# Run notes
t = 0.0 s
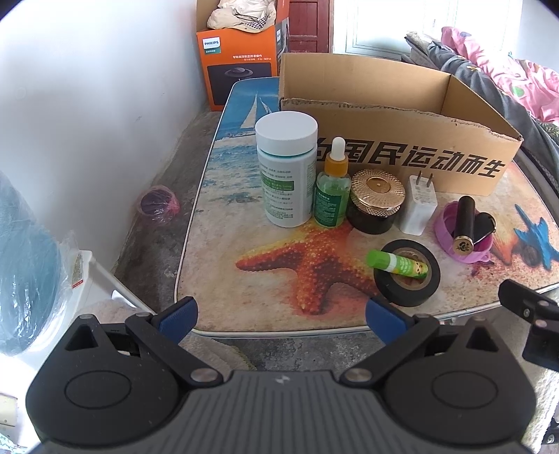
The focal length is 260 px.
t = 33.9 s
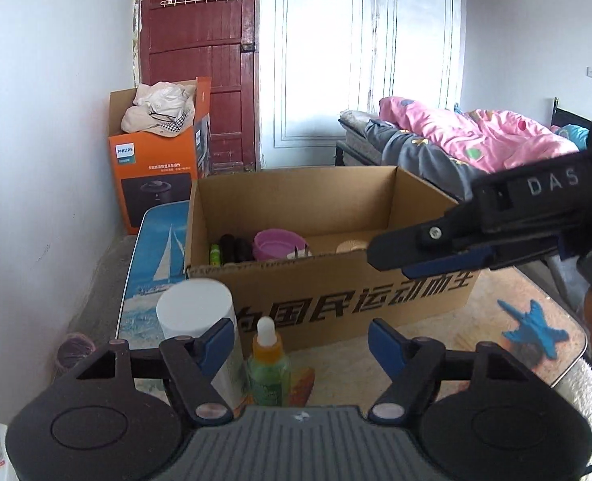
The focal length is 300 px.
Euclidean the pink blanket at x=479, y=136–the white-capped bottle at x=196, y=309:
1016 millimetres
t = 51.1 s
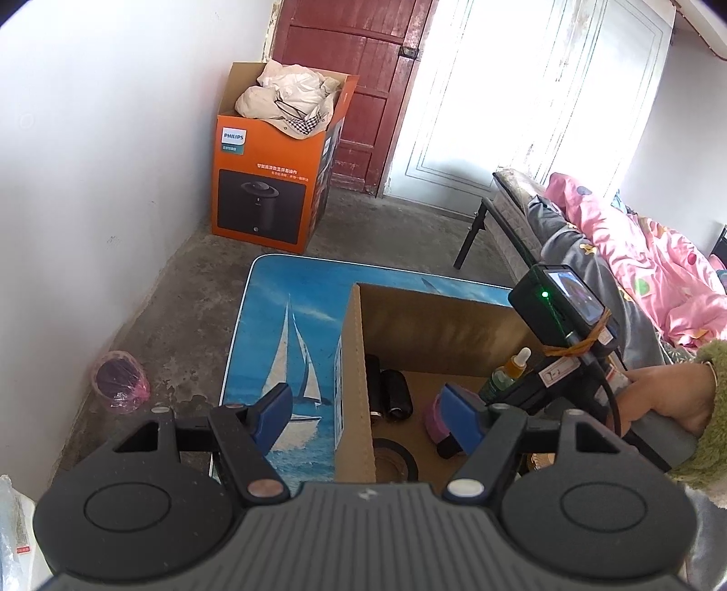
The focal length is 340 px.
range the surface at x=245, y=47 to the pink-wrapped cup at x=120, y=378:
1464 millimetres
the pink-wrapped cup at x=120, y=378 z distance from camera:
667 millimetres
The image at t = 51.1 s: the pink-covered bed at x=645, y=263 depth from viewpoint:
703 millimetres
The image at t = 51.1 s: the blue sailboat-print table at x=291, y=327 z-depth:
402 millimetres
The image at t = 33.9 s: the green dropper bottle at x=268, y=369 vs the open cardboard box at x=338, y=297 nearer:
The green dropper bottle
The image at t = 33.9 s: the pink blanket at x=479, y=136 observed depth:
826 millimetres
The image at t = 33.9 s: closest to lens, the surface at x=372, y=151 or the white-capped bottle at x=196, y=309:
The white-capped bottle at x=196, y=309
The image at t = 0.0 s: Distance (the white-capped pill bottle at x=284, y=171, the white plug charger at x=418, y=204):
130 millimetres
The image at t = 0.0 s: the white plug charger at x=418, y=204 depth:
221 millimetres
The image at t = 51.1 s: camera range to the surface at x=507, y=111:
1624 millimetres
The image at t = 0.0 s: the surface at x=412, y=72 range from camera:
340 millimetres
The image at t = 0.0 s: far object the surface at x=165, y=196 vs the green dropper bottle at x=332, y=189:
The surface at x=165, y=196
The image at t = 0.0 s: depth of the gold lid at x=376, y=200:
229 millimetres
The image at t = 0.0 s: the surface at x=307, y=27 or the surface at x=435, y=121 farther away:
The surface at x=307, y=27
